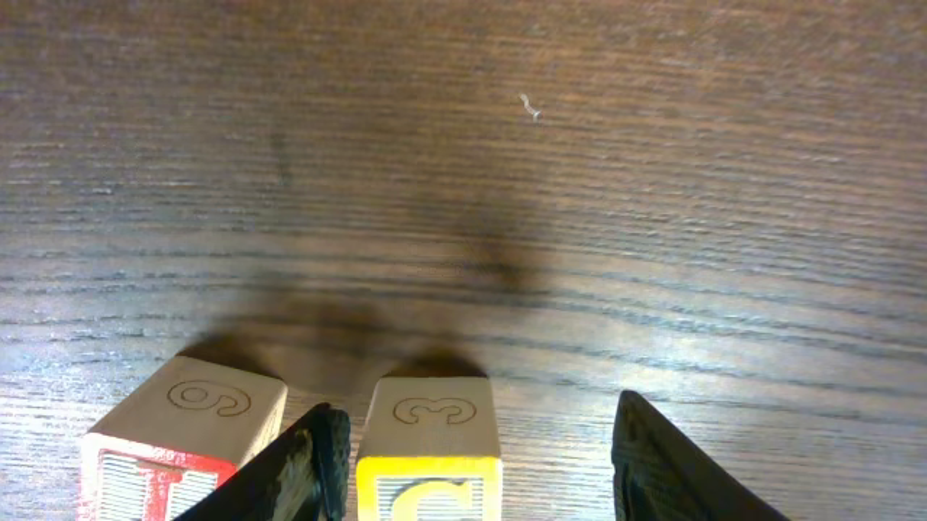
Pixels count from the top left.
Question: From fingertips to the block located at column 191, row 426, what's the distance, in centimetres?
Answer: 5.8

